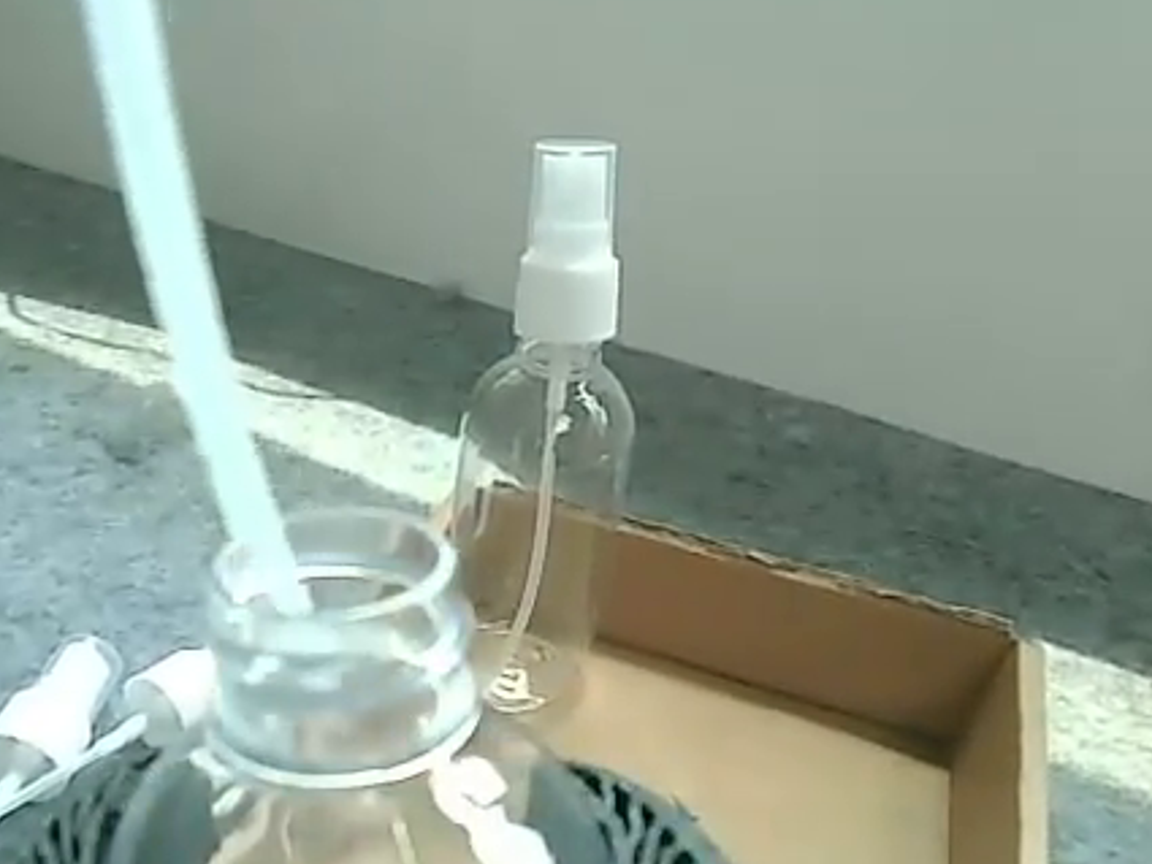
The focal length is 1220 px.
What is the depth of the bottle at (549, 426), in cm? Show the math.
Physical size ~ 3.9 cm
Edges: (468, 414), (631, 439)
Apparent size = sqrt((631 - 468)**2 + (439 - 414)**2) = 165 px
Distance = focal length * physical size / apparent size = 1220 * 3.9 / 165 = 28.8 cm
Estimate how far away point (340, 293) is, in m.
0.52
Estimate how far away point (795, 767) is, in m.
0.32
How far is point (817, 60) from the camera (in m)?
0.41
